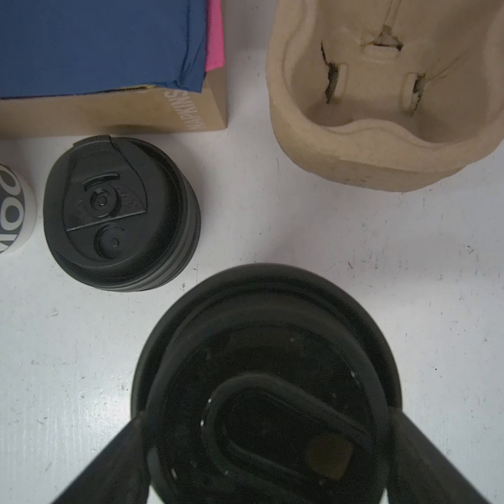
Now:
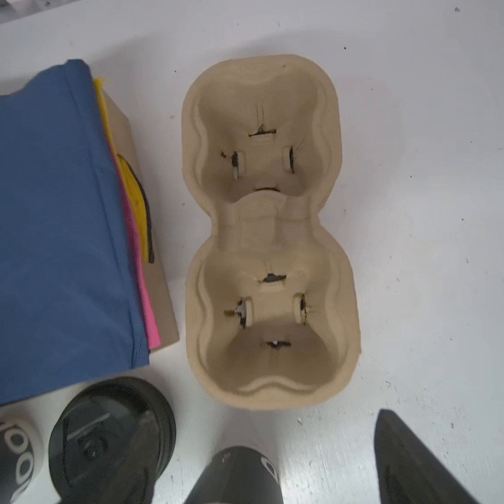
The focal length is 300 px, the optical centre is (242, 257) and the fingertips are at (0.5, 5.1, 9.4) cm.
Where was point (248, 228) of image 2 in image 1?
out of view
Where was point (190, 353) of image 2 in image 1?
[271, 70]
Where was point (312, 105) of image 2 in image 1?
out of view
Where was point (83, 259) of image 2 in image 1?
out of view
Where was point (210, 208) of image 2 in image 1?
out of view
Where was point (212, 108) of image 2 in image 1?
out of view
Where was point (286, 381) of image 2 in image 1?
[402, 131]
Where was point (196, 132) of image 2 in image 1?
out of view
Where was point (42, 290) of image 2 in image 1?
out of view
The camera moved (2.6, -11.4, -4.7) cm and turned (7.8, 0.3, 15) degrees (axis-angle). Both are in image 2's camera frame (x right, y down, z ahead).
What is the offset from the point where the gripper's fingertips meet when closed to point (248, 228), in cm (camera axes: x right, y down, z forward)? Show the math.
In image 1: out of view, so can't triangulate
Depth by eye ≈ 19.9 cm
Right of the camera = (x − centre x) × depth ÷ focal length = (248 − 242) × 19.9 ÷ 300 = 0.4 cm
Down from the camera = (y − centre y) × depth ÷ focal length = (228 − 257) × 19.9 ÷ 300 = -1.9 cm
Offset = (right, down, depth) − fingertips = (0.4, -1.9, 19.9) − (0.5, 5.1, 9.4) = (-0.1, -7.0, 10.5) cm
If I closed now, would that point be between the fingertips? no
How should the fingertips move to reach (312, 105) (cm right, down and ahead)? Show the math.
In image 1: out of view, so can't triangulate
Depth by eye ≈ 21.2 cm
Right of the camera ≈ 5.0 cm
Down from the camera ≈ -10.0 cm
Offset = (right, down, depth) − fingertips = (5.0, -10.0, 21.2) − (0.5, 5.1, 9.4) = (4.5, -15.1, 11.8) cm
If I closed now, would that point be between the fingertips? no
